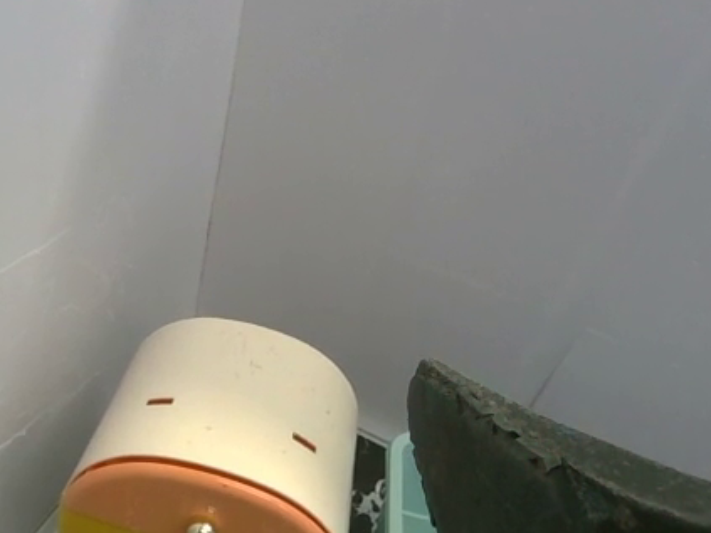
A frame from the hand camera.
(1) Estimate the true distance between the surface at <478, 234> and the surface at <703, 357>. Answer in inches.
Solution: About 9.2 inches
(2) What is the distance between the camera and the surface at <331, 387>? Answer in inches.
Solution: About 24.5 inches
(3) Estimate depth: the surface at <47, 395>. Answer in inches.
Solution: About 24.7 inches
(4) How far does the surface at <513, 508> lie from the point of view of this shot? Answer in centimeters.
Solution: About 10.6 centimeters
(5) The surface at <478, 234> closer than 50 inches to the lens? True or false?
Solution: True
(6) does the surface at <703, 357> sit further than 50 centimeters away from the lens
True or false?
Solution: True
